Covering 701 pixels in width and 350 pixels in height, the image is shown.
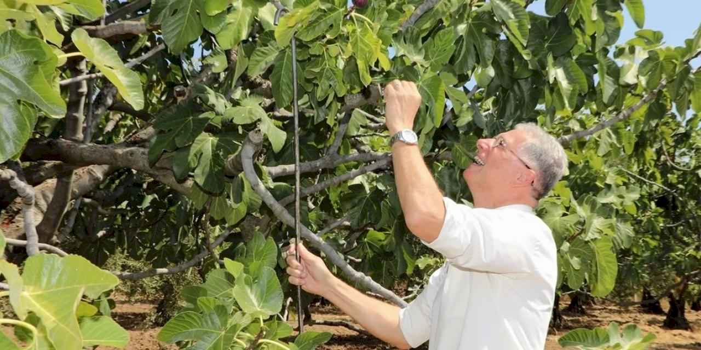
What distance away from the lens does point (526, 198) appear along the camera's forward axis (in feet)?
6.78

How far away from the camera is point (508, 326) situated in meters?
1.89

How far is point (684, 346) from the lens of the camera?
1441 cm

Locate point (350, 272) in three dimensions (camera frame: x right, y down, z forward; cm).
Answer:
(0, 31, 230)

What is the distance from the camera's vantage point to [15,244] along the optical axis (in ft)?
7.44

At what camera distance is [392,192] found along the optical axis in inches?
124

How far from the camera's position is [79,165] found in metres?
3.15

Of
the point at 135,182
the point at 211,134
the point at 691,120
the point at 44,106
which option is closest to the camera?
the point at 44,106

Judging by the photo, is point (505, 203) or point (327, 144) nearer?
point (505, 203)

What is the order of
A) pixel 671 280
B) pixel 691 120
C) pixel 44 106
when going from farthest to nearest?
1. pixel 671 280
2. pixel 691 120
3. pixel 44 106

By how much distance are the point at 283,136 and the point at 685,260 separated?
8938 mm

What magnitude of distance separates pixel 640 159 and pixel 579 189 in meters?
2.19

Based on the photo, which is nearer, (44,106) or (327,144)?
(44,106)

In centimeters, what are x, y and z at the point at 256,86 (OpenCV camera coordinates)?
(-44, -41, 340)

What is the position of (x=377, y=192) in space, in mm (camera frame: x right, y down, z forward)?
(125, 81, 3455)

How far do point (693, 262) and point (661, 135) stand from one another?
2.67 meters

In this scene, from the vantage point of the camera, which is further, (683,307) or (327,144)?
(683,307)

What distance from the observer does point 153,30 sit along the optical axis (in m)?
2.82

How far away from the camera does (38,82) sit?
1.02 meters

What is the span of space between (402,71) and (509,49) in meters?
0.64

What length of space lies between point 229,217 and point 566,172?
134 cm

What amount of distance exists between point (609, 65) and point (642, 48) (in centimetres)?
31

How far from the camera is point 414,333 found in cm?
235
